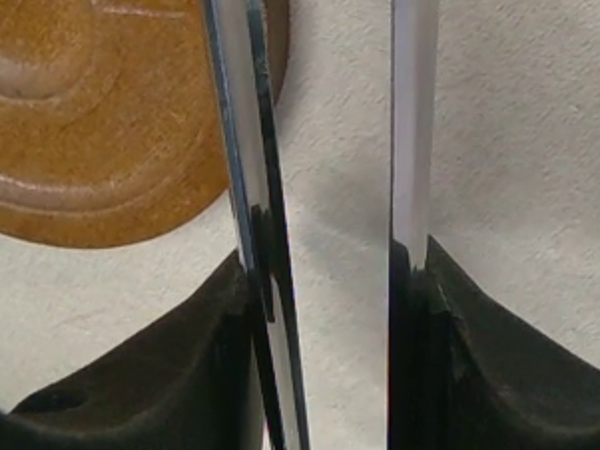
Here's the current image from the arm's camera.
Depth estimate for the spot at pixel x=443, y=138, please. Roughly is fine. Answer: It's 143 mm away.
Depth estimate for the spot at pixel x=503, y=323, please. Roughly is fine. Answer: It's 98 mm away.
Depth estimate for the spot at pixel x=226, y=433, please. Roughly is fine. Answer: It's 86 mm away.
